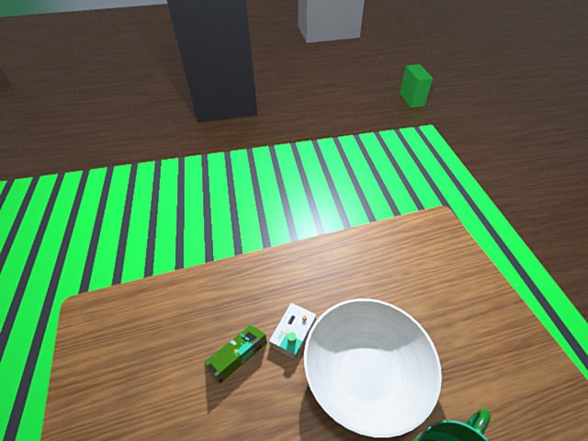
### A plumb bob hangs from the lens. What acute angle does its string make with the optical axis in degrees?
~41 degrees

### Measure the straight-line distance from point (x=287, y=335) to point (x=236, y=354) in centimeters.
~7.3 cm

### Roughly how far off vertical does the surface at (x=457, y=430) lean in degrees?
~1 degree

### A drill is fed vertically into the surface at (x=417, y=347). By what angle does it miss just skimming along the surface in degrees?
~32 degrees

